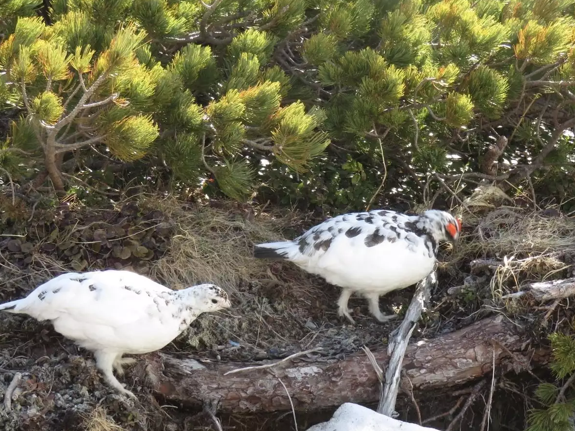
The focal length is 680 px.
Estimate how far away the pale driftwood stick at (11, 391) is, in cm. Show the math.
Edges: (19, 372), (5, 411)
Physical span ≈ 15.2 cm
Apparent span = √((19 − 5)² + (411 − 372)²) = 41 px
Distance from the camera = focal length × physical span ÷ apparent span = 680 × 15.2 ÷ 41 = 252.1 cm
